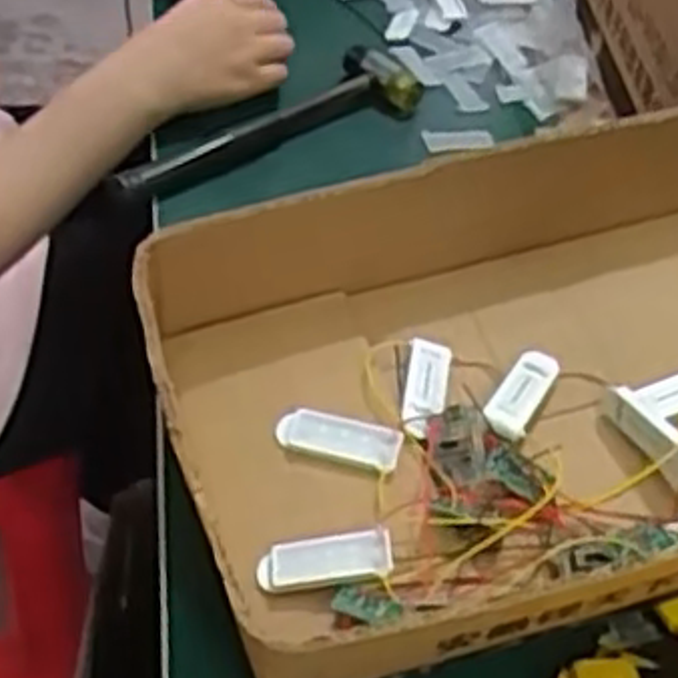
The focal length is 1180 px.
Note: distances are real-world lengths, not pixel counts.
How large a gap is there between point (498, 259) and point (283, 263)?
12.2cm

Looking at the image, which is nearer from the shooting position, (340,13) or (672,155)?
(672,155)

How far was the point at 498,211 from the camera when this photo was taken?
0.61m

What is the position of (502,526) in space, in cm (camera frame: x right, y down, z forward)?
(6.9, 8.0, 50.9)

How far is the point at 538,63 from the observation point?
33.97 inches

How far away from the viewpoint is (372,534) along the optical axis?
20.03 inches

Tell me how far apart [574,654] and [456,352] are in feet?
0.51

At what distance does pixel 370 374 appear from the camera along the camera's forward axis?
22.90 inches

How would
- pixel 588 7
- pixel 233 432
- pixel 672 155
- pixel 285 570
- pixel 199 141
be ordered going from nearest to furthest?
pixel 285 570, pixel 233 432, pixel 672 155, pixel 199 141, pixel 588 7

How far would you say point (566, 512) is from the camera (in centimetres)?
51.5

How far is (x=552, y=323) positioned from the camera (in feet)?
1.99

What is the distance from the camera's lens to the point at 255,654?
43.1 cm

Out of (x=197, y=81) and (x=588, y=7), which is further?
(x=588, y=7)

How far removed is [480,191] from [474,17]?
0.35 m

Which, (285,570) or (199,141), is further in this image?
(199,141)

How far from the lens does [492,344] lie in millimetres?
597

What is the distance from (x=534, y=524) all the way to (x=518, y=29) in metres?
0.49

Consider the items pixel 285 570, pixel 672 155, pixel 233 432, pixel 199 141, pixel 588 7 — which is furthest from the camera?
pixel 588 7

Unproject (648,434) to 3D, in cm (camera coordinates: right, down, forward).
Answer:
(14.4, 4.4, 55.7)

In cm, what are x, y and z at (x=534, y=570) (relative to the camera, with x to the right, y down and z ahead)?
(8.2, 9.7, 50.2)

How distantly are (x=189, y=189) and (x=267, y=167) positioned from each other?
0.06m

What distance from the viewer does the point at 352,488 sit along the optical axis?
54.0 cm

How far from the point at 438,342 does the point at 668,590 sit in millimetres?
170
